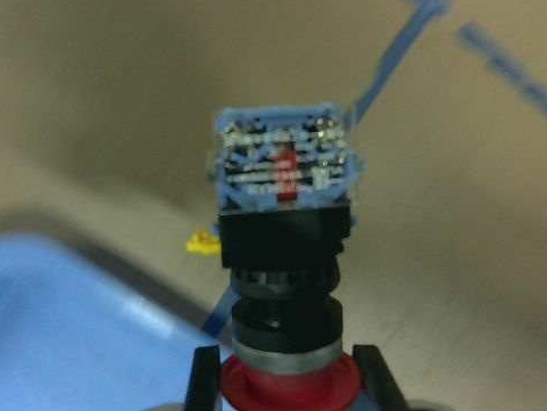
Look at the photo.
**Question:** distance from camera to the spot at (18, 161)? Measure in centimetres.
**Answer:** Approximately 27.1 centimetres.

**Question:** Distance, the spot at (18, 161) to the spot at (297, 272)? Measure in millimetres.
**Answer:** About 206 millimetres apart.

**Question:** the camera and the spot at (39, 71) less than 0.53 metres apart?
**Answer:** yes

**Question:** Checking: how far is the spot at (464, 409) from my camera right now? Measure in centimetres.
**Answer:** I'd estimate 34.1 centimetres.

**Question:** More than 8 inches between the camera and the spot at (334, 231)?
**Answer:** no

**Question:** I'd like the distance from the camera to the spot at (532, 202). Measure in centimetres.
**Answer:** It's roughly 33.1 centimetres from the lens.

